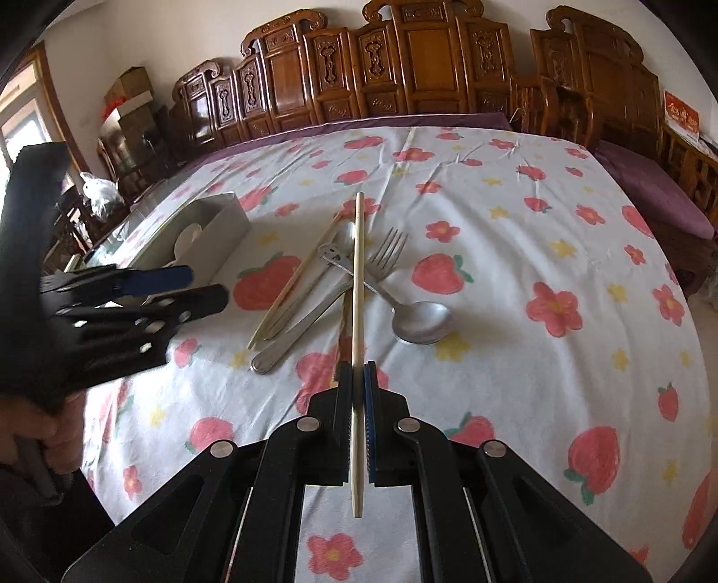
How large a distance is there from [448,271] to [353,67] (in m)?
1.23

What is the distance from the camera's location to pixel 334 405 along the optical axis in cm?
9.6

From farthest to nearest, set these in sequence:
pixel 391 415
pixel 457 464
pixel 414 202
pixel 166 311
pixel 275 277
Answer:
1. pixel 414 202
2. pixel 275 277
3. pixel 166 311
4. pixel 391 415
5. pixel 457 464

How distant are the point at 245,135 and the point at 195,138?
1.607 feet

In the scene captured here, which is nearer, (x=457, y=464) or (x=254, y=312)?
(x=457, y=464)

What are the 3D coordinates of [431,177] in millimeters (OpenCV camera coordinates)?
(102, -172, 345)

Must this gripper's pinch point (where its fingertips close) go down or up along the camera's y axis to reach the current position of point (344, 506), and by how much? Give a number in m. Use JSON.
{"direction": "down", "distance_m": 0.088}

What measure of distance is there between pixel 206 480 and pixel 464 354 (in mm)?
173

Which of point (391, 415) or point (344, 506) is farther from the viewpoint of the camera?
point (344, 506)

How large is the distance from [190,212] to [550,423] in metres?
0.50

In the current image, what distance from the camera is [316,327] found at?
8.85 inches

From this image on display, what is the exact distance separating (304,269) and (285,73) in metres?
1.37

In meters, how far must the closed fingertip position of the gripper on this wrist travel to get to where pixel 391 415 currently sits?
0.04

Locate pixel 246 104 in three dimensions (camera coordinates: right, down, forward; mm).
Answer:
(-623, -1108, 1161)

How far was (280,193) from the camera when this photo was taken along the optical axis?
0.41m

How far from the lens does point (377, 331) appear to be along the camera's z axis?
211mm

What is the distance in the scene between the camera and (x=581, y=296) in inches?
7.27

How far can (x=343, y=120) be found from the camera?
1082mm

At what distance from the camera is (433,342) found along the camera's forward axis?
194mm

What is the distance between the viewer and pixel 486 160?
359 mm

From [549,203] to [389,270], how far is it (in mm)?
233

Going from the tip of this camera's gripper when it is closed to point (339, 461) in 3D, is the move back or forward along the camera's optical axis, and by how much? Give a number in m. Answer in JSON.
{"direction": "back", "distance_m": 0.058}

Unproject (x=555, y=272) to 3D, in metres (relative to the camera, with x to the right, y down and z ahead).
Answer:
(0.183, -0.028, 0.206)

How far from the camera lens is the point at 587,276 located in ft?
0.64

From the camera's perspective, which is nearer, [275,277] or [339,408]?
[339,408]

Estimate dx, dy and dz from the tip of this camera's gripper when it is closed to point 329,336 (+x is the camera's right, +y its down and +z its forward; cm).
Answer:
(-2.4, -1.0, 8.8)

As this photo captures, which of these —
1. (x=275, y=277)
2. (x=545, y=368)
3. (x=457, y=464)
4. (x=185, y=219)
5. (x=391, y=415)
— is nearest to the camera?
(x=457, y=464)
